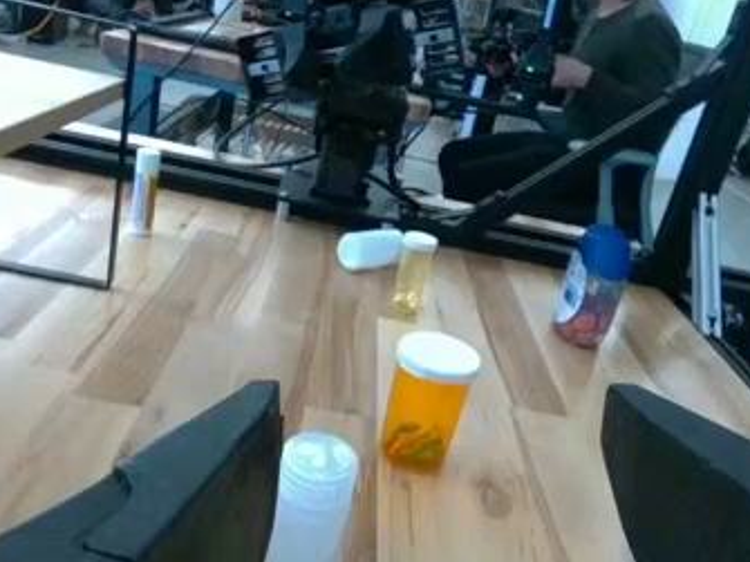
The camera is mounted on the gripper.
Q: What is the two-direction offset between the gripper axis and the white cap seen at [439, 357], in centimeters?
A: Right: 1.4 cm / down: 10.8 cm
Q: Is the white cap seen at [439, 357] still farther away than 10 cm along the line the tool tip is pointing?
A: Yep
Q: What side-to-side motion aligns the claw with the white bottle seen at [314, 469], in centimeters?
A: Left: 4.2 cm
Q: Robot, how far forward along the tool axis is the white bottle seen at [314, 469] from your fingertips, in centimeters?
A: 15.2 cm
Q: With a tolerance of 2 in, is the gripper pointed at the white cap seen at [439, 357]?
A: Nope
